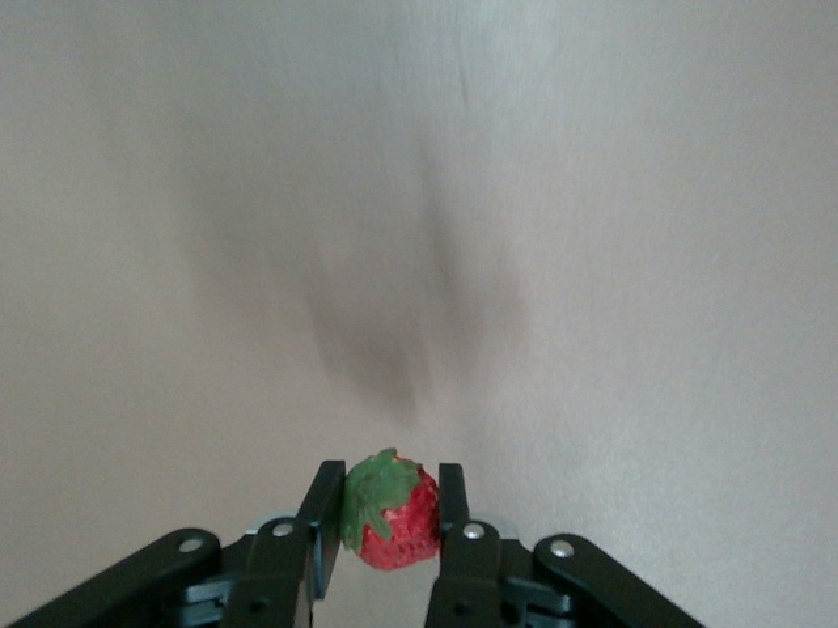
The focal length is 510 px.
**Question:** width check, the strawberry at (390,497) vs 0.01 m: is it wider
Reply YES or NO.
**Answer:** YES

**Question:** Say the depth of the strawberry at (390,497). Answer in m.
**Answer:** 0.135 m

